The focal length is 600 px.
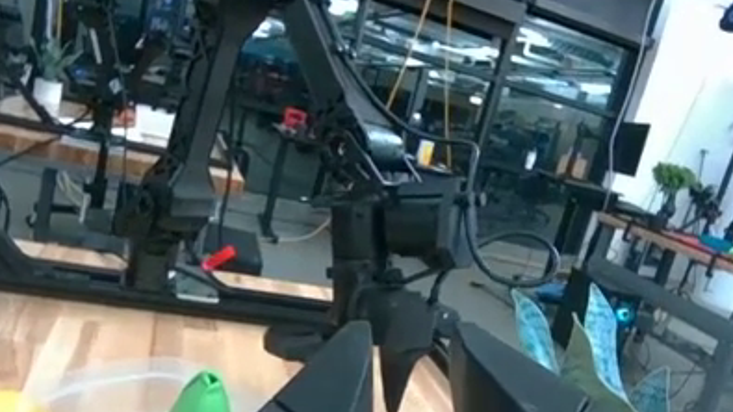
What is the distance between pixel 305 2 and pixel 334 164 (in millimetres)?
160

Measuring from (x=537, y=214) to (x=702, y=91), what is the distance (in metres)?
1.485

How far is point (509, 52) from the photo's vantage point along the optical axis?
4831mm

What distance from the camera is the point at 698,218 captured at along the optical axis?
3.454 metres

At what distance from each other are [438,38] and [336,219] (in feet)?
14.516

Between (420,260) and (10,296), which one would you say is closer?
(420,260)

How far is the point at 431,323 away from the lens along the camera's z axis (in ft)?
1.808

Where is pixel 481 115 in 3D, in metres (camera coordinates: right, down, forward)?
(0.915, -0.711, 4.872)

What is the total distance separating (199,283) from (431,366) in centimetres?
31.4

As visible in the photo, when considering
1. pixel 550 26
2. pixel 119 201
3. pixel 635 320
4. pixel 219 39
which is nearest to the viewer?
pixel 219 39

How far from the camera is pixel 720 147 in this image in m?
4.162

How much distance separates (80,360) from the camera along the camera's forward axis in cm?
56.1

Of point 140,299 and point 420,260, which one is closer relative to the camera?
point 420,260

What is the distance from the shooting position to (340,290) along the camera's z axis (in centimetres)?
54.3

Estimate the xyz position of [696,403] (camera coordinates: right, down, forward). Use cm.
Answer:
(167.2, 100.0, 298.2)

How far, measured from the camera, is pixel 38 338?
580 mm

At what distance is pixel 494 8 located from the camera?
4.761 meters

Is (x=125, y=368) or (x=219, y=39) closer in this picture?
(x=125, y=368)

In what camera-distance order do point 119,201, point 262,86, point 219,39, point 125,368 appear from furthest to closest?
point 262,86, point 119,201, point 219,39, point 125,368

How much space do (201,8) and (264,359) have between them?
0.379 m

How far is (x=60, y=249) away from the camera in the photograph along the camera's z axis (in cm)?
79.6

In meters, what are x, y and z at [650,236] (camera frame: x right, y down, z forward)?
(1.515, 0.165, 3.210)

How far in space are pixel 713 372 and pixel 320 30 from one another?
10.077ft
